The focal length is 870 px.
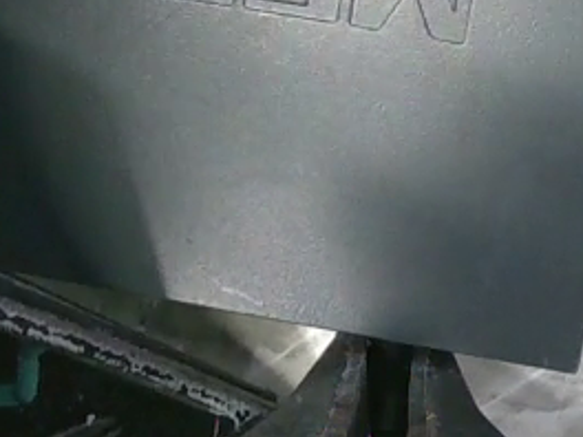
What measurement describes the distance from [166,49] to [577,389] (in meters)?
0.088

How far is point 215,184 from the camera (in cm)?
12.8

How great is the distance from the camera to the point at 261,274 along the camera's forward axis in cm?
12.9

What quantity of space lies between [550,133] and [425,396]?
0.040 meters

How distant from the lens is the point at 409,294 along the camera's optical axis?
12.5cm

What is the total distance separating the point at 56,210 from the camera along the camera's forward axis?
0.134 metres

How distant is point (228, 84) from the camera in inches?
4.91

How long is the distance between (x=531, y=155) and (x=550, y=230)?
0.036ft

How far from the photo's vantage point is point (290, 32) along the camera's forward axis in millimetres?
122

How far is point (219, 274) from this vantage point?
0.130 metres

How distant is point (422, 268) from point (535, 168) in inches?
0.84

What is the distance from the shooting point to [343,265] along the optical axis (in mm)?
126

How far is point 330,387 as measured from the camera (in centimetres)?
11.4

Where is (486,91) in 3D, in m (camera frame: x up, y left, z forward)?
(0.017, -0.027, 0.117)

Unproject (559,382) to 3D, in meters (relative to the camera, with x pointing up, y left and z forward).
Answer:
(-0.029, -0.047, 0.147)

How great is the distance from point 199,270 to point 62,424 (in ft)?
0.094

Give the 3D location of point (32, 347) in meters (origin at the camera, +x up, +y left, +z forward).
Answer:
(-0.017, 0.034, 0.120)
